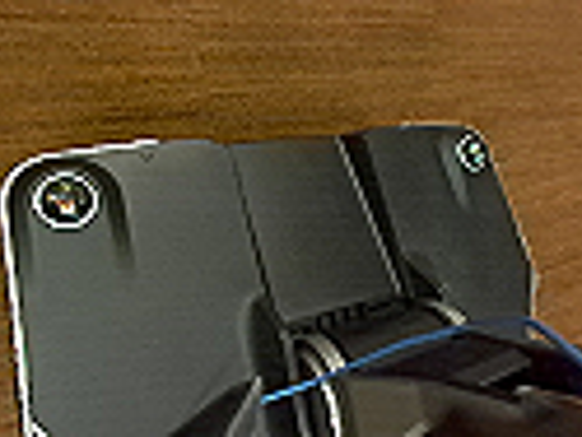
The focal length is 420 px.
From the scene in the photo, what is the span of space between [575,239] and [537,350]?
90.3cm

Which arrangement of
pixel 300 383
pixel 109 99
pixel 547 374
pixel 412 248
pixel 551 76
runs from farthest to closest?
pixel 551 76 → pixel 109 99 → pixel 412 248 → pixel 300 383 → pixel 547 374

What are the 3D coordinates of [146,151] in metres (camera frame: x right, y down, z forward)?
(-0.155, -0.073, 0.469)

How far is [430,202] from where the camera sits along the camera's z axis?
579 mm

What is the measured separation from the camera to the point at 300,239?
1.742 feet

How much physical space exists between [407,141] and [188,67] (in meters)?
0.448

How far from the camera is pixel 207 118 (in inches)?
31.11

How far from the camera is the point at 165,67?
0.795 metres

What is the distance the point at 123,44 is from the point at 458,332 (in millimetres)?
739

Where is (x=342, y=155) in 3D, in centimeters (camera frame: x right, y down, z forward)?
(7.4, -9.1, 60.4)

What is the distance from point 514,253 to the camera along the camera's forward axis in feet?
2.024

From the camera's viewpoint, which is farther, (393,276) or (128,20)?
(128,20)

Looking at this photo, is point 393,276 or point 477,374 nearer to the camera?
point 477,374

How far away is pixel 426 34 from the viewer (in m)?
0.958

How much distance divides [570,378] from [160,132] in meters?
0.701

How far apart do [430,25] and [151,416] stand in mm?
959

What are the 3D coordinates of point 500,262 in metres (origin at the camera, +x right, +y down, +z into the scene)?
(0.308, 0.065, 0.600)

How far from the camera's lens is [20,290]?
399 mm

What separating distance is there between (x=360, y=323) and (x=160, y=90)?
1.901 ft

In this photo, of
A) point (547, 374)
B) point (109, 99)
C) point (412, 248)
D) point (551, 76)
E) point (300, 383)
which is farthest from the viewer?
point (551, 76)

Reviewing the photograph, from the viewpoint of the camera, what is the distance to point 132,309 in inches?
16.73

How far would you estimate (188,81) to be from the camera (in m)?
0.799

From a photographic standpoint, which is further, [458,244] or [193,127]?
[193,127]
